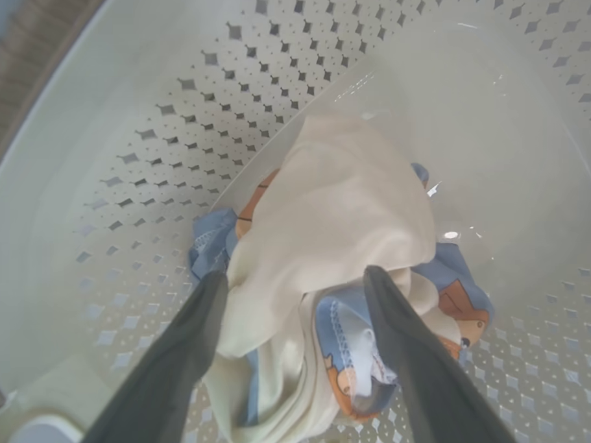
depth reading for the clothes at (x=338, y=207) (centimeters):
12
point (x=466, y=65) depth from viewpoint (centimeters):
20
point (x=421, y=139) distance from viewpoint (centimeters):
22
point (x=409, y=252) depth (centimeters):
12
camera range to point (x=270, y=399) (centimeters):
11
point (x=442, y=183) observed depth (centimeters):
22
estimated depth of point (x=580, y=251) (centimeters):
18
